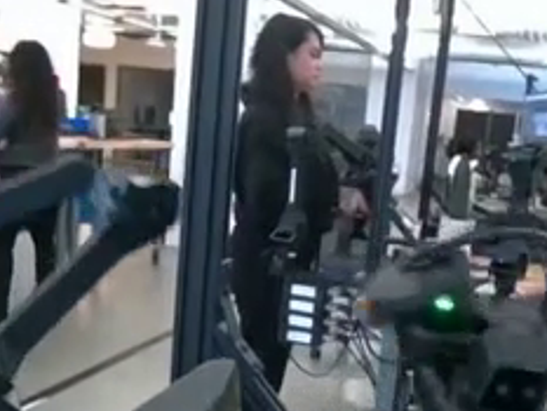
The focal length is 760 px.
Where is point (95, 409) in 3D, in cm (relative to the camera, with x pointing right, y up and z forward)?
(-72.5, -84.2, 315.7)

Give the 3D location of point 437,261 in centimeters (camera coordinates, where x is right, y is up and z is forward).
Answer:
(11.5, -3.9, 52.1)

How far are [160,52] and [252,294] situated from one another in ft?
12.18

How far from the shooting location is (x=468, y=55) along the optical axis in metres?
4.74

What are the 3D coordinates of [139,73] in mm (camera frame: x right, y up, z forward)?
(-907, 899, 5490)

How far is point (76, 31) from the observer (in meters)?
5.42

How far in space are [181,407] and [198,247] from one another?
60.9 cm

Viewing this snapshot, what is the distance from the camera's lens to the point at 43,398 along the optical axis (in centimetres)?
324.4

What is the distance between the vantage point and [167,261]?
227.12 inches

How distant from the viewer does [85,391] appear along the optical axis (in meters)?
3.36

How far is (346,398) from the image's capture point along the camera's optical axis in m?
3.32

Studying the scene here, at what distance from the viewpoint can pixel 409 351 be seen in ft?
1.69

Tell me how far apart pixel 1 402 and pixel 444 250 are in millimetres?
503

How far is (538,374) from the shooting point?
0.44 metres

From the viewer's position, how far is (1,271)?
4.07m
